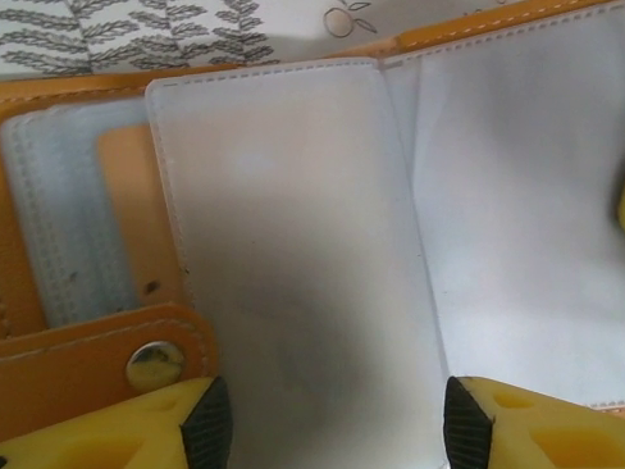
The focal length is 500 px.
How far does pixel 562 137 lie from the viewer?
0.108m

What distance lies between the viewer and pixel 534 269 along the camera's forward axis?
0.116 meters

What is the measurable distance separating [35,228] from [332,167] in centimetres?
5.7

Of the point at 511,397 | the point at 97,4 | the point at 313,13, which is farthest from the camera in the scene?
the point at 313,13

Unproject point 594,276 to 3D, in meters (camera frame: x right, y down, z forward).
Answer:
(0.066, 0.010, 0.113)

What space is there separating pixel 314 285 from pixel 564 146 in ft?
0.207

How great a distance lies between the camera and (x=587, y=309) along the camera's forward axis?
0.378ft

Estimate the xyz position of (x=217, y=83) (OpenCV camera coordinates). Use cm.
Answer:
(-1.8, -2.8, 9.4)

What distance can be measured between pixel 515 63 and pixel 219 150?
0.067 metres

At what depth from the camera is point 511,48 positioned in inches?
4.19

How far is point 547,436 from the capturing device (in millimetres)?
70

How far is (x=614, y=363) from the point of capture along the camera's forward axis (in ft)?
0.381

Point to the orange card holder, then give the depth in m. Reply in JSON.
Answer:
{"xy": [42, 115], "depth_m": 0.089}

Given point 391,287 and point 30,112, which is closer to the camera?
point 30,112

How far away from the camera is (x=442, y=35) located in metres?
0.110

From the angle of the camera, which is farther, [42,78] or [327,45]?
[327,45]

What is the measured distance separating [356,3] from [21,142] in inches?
3.47

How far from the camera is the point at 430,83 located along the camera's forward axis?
114 mm
